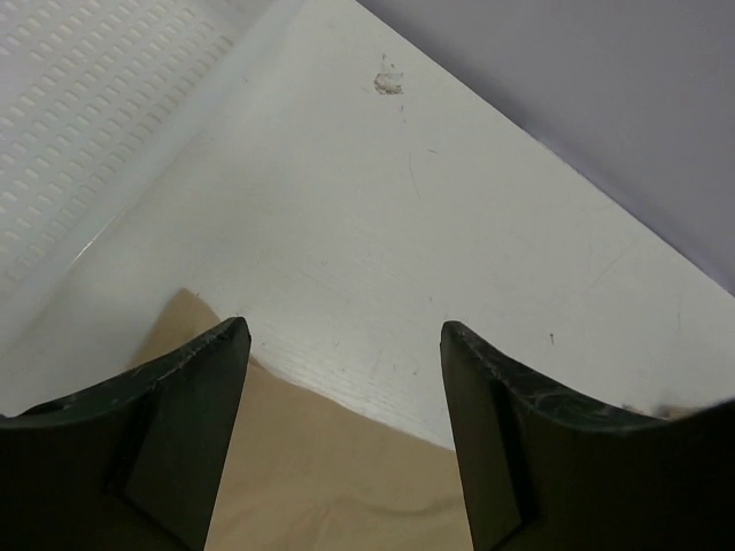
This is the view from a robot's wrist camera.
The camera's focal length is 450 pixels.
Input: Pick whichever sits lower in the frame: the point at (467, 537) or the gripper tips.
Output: the point at (467, 537)
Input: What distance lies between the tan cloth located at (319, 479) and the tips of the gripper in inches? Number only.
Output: 7.9
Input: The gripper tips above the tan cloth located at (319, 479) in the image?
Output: yes
